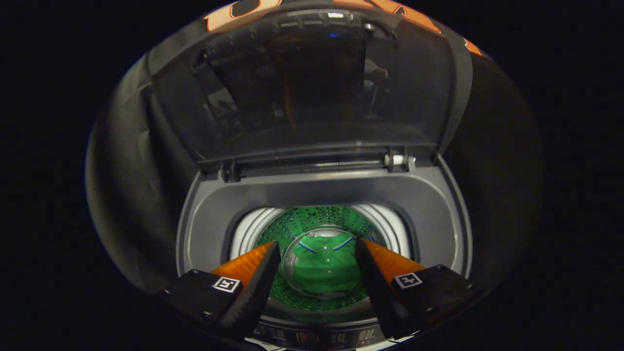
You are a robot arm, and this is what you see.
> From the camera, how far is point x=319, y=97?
5.7 in
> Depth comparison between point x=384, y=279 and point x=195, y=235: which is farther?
Point x=195, y=235
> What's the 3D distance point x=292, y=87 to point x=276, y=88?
0.7 in
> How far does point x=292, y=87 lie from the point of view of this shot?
5.3 in
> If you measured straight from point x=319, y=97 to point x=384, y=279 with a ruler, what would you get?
7.5 in
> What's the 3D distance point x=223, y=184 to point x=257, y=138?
3.3 in
